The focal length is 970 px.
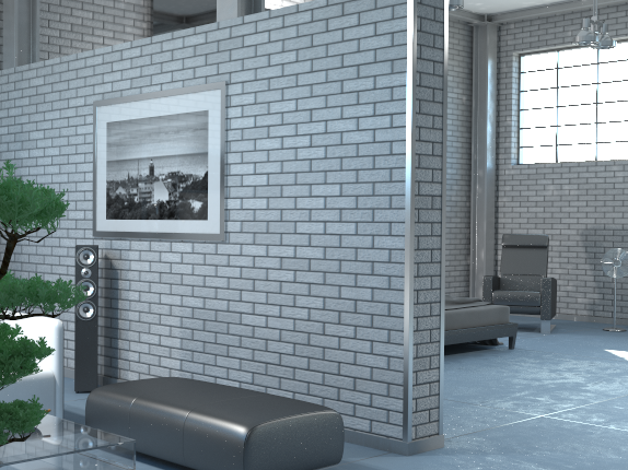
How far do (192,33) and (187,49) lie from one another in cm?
11

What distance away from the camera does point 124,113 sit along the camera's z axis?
6.86 m

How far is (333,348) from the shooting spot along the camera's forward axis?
18.1 ft

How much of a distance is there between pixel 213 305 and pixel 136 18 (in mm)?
4140

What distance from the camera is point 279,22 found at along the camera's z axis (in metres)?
5.79

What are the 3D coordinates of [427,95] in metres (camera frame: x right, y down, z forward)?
(0.60, -0.74, 5.22)

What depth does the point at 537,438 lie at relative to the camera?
5.63m

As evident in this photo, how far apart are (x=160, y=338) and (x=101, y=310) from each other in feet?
2.40

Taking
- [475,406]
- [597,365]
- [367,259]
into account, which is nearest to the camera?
[367,259]

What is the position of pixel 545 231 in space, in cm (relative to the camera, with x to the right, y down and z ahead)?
(298, -5, 1283)

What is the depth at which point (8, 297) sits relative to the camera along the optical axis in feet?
6.01

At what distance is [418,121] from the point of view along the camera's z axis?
517 centimetres

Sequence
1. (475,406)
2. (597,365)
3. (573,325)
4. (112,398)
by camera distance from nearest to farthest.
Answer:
(112,398), (475,406), (597,365), (573,325)

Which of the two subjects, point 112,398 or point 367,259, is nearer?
point 112,398

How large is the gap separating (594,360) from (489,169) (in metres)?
4.63

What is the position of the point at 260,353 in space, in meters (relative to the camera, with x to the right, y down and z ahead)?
(-0.33, 0.73, 5.92)

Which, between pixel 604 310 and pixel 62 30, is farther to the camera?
pixel 604 310

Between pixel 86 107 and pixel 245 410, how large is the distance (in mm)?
3522

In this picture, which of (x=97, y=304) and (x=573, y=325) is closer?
(x=97, y=304)

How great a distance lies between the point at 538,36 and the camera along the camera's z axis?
1289cm

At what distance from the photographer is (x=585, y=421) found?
6170 mm

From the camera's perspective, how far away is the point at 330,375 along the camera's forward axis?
5.52 metres

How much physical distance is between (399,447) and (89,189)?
10.8ft
